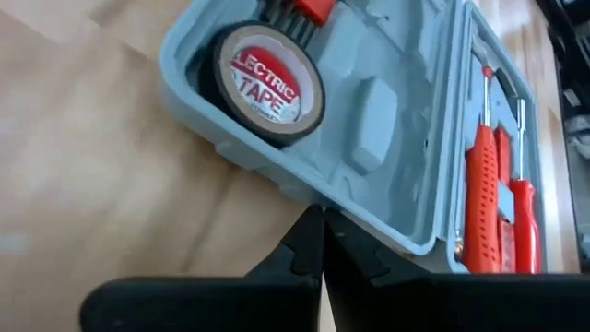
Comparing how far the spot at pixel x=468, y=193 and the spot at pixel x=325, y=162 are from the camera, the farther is the spot at pixel x=468, y=193.
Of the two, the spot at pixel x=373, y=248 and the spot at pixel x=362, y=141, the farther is the spot at pixel x=362, y=141.
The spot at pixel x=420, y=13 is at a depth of 17 cm.
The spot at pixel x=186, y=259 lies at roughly 8 cm from the camera.
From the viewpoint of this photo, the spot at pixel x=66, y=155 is 7 cm away.
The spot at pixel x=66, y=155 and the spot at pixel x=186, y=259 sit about 4 cm from each other.
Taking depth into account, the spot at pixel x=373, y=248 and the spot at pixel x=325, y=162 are 5 cm apart.
